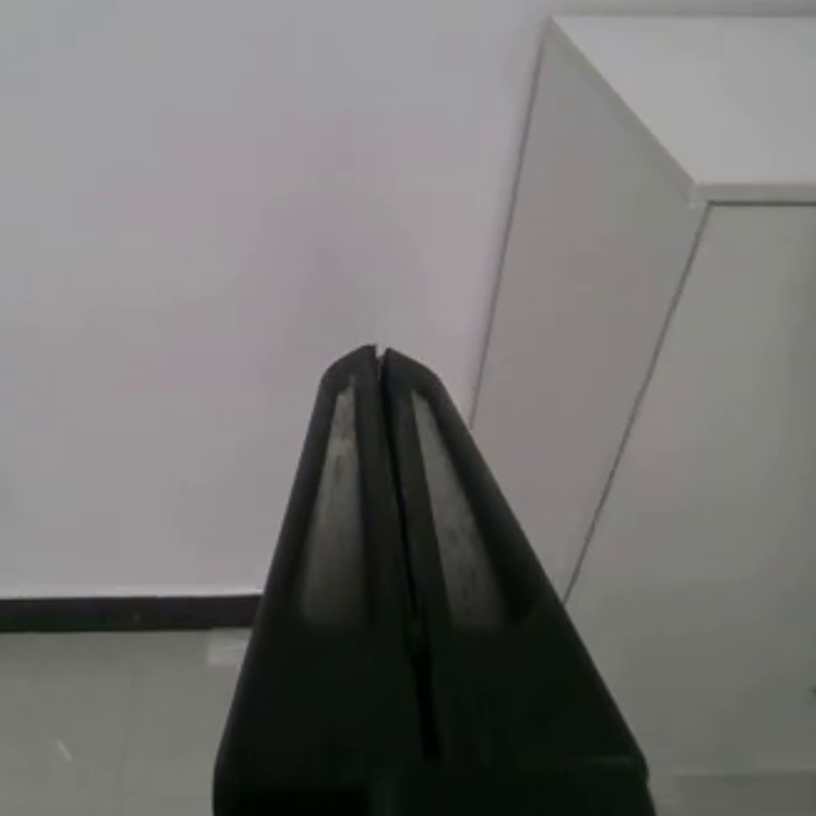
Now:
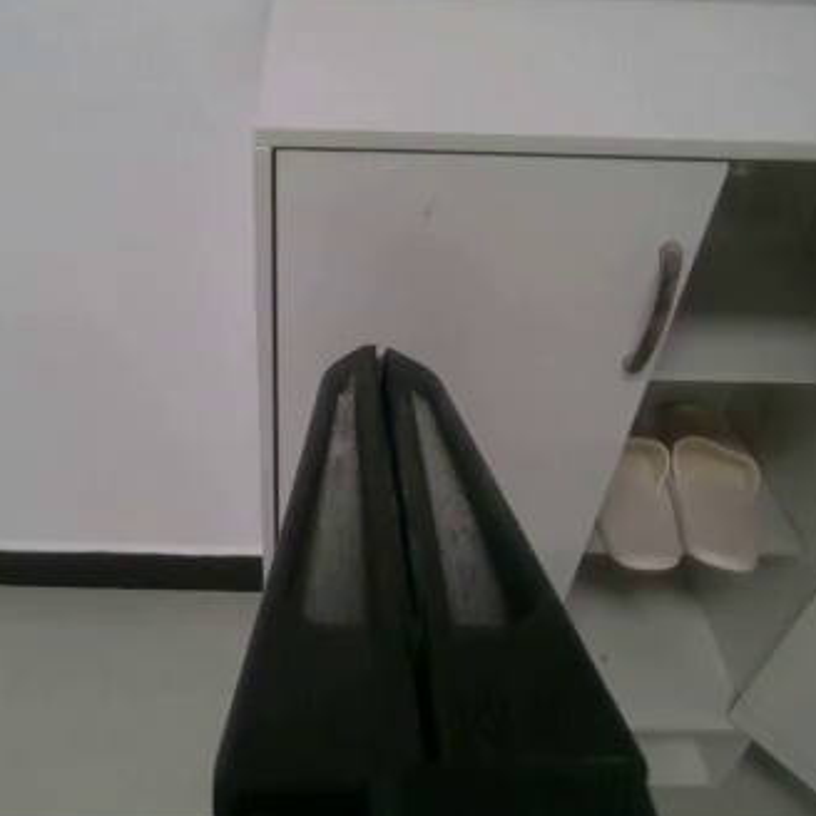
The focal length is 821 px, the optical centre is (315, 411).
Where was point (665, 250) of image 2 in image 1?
out of view
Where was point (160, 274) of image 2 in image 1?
[370, 311]
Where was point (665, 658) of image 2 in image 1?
out of view
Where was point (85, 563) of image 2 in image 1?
[240, 606]
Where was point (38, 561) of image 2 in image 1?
[191, 605]
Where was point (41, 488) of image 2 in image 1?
[204, 532]
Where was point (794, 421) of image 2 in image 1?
out of view
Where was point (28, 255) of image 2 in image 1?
[232, 295]
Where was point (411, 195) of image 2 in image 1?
out of view
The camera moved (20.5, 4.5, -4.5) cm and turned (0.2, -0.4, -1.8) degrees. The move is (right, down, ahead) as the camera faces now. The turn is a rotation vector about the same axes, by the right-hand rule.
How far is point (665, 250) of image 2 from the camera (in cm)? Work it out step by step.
In image 1: out of view, so can't triangulate
Depth by eye ≈ 45.3 cm
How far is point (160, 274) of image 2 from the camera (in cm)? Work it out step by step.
In image 1: (370, 311)
Lens distortion: small
With the camera's turn undone = (370, 311) rotated by (-0.2, 0.4, 1.8) degrees = (379, 316)
Disparity in x = 379 - 160 = 219 px
Pixels from centre = 379 - 315 = 64 px
Depth = (focal length × move right - pixels from centre × move ahead) / disparity = (821 × 20.5 - 64 × (-4.5)) / 219 = (16830.5 - (-288)) / 219 = 17118.5 / 219 = 78.2 cm
